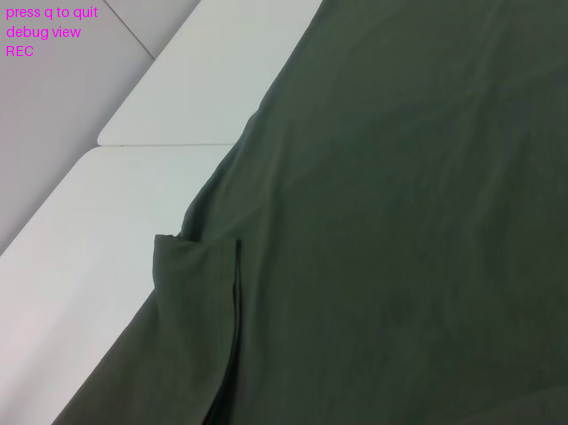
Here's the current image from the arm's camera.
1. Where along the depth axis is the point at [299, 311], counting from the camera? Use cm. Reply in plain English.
37.4 cm.
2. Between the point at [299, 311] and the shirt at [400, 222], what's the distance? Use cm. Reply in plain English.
Looks like 9.4 cm.
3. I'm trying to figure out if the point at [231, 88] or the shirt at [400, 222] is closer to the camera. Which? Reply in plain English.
The shirt at [400, 222] is the nearer one.
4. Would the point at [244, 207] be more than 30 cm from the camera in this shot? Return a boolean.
True
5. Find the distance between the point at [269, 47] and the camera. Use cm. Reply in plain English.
Roughly 67.2 cm from the viewpoint.
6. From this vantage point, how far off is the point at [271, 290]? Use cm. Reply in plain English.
40.2 cm from the camera.
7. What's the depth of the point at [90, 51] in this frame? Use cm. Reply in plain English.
The depth is 80.0 cm.
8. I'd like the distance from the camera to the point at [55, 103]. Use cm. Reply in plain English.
It's about 77.2 cm away.
